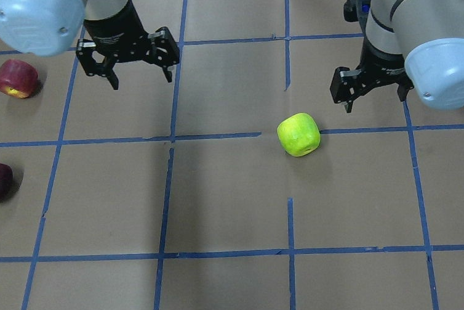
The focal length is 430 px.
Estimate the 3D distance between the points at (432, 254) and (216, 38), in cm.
64.5
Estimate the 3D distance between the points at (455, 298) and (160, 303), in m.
0.514
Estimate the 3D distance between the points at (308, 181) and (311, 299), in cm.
21.6
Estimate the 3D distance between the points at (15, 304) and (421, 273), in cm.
72.7
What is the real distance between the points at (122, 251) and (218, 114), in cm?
32.5
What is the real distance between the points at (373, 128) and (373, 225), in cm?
19.9
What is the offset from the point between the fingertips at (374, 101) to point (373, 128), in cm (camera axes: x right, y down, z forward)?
3.3, 4.1, 16.0
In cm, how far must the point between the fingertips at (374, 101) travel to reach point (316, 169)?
19.9
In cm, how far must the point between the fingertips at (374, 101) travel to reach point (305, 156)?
20.4
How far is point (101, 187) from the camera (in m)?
0.862
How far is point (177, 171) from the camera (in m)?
0.864
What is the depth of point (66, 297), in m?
0.773
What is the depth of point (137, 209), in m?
0.835
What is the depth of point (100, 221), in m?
0.830
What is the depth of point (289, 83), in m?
0.935
